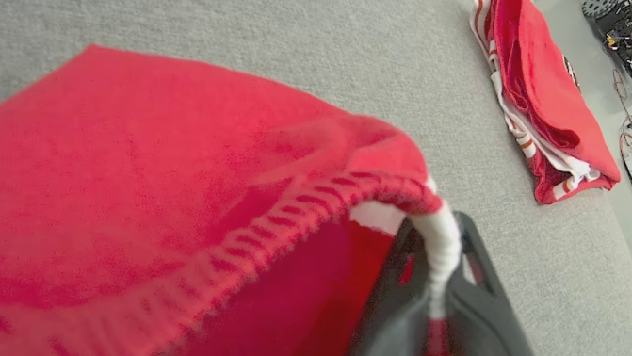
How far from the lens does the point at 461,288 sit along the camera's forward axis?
7.7cm

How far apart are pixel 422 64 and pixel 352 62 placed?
0.07m

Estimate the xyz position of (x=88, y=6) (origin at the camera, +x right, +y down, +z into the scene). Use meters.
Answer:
(-0.077, -0.059, 0.178)

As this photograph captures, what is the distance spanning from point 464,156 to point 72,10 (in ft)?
0.69

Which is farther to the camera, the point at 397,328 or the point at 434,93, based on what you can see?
the point at 434,93

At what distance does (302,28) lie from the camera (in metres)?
0.24

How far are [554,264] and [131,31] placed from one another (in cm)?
28.7

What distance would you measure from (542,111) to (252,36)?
9.02 inches

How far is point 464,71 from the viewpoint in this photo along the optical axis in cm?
33.9

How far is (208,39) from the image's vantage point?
204 millimetres

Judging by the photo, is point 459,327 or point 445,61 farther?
point 445,61

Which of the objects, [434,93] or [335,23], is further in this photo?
[434,93]

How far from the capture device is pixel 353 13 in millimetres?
279

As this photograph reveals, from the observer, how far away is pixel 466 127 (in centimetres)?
30.2

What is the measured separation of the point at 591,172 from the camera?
1.269 feet

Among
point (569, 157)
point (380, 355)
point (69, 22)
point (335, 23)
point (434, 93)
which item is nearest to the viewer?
point (380, 355)

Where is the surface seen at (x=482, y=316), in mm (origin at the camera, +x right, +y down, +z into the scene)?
(27, 23, 71)

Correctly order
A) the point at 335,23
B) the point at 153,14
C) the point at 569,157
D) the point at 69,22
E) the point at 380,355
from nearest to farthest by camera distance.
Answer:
1. the point at 380,355
2. the point at 69,22
3. the point at 153,14
4. the point at 335,23
5. the point at 569,157

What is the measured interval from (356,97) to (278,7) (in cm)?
5.7

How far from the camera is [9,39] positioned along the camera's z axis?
0.519ft

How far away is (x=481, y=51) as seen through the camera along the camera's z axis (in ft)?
1.23

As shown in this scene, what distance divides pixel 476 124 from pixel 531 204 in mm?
74

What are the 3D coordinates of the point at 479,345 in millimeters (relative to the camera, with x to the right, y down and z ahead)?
(26, 26, 68)
